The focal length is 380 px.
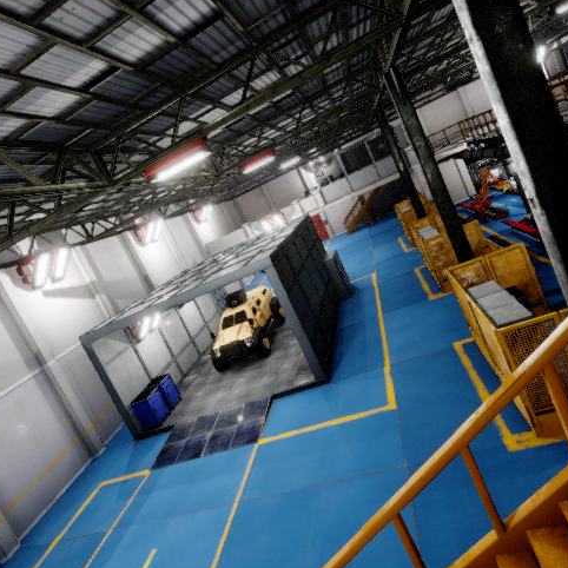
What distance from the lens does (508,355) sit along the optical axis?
7.01 m

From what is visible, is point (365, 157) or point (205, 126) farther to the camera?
point (365, 157)

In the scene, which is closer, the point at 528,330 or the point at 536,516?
the point at 536,516

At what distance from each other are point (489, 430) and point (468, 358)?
274 cm

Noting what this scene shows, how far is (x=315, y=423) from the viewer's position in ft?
35.5

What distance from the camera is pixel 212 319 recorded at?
22722 mm

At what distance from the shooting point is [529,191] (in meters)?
4.47

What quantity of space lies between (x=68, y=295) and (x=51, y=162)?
8954 millimetres

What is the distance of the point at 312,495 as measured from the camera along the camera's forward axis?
8.51 metres

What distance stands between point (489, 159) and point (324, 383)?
25132 millimetres

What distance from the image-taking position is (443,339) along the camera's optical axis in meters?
11.9

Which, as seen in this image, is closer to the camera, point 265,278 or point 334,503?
point 334,503

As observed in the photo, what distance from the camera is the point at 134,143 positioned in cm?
1038

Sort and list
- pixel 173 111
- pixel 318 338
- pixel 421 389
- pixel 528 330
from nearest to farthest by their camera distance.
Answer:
pixel 528 330 → pixel 173 111 → pixel 421 389 → pixel 318 338

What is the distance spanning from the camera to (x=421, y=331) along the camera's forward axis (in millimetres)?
12926

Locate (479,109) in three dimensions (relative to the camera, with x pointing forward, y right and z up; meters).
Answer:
(33.09, 17.42, 15.77)

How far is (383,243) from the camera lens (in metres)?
26.8

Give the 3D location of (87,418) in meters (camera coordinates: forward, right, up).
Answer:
(15.00, -7.69, -5.20)

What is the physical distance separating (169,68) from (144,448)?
494 inches

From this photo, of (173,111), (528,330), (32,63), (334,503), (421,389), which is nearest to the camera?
(32,63)

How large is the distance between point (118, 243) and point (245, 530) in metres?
16.3

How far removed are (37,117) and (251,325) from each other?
11.4 metres

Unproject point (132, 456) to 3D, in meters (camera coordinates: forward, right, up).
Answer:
(13.75, -5.38, -6.03)
